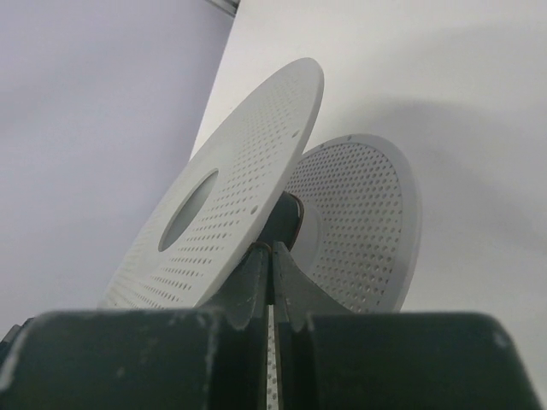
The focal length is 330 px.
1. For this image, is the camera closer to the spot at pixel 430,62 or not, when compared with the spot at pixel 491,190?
no
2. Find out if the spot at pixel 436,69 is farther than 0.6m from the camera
no
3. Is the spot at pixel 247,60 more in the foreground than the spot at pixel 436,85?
no
